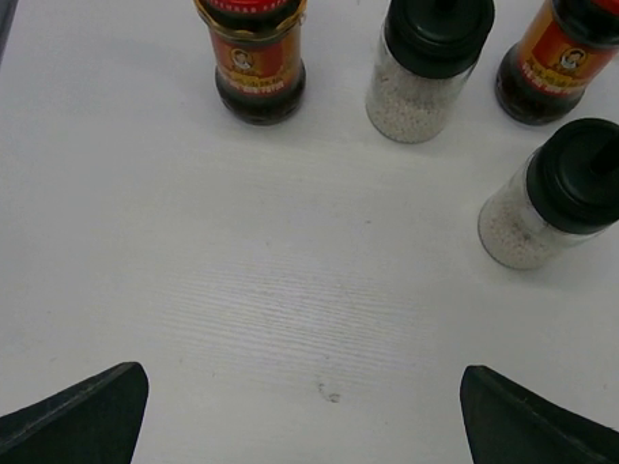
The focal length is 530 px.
(1) Test item: indicate whether the red-capped jar at [252, 15] is located left or right of the gripper. Tell me briefly.
Solution: With respect to the fingers, the red-capped jar at [252, 15] is located on the left.
(2) Quick one: depth of the red-capped jar at [252, 15] in millimetres? Tell me briefly.
Solution: The camera is separated from the red-capped jar at [252, 15] by 275 mm.
